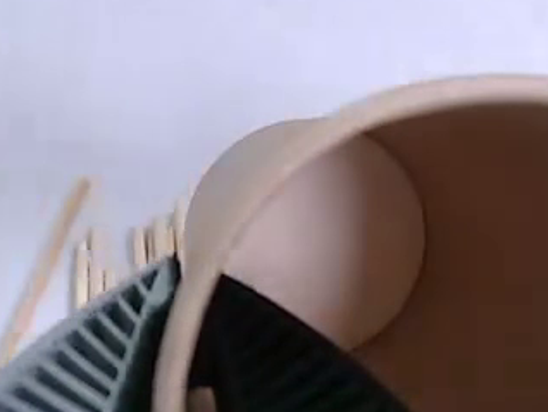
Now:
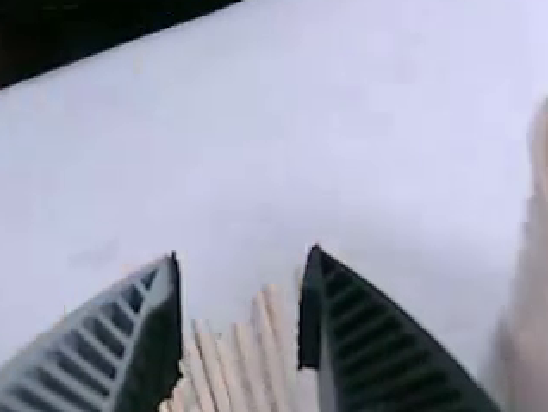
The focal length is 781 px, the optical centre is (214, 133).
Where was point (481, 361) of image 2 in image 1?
hidden
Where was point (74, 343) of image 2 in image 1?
on the gripper
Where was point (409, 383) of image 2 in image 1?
on the gripper
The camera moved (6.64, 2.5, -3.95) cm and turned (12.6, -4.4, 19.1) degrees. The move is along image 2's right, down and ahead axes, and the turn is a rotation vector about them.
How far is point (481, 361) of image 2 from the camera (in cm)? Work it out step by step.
Match in image 1: hidden, so can't triangulate
Depth: about 30.4 cm
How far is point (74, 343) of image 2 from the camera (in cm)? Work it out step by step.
Match in image 1: it moves with the camera, so can't triangulate
Depth: about 11.1 cm
